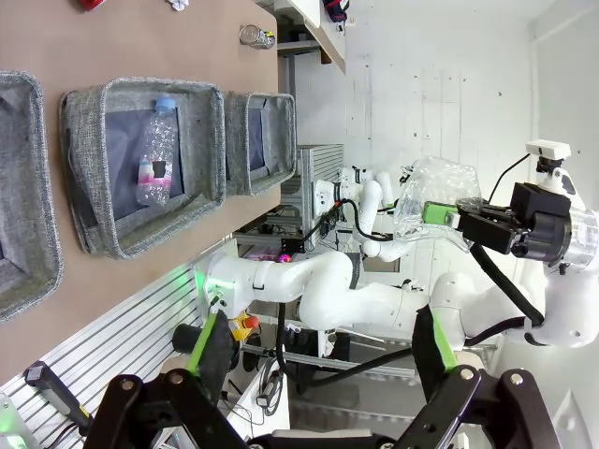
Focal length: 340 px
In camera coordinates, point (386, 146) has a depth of 3.5 meters.
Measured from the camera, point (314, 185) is 2.0 meters away.
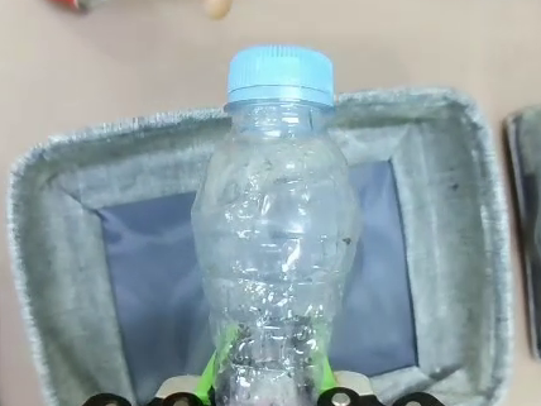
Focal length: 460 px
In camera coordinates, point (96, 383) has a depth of 0.3 meters.
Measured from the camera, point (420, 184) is 0.3 meters away.
